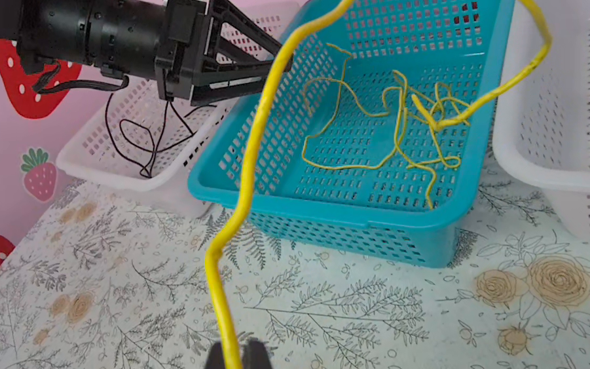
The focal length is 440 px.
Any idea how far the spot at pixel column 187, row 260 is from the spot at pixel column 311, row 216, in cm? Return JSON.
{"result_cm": 23.2}
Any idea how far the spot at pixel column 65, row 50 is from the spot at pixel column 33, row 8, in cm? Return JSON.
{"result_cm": 3.5}
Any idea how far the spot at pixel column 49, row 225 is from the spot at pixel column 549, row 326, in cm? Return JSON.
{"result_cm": 67.2}
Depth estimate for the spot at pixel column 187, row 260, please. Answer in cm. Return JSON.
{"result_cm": 51.7}
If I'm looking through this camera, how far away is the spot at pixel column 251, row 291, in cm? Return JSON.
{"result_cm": 45.5}
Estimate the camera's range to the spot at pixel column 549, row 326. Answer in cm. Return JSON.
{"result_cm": 34.4}
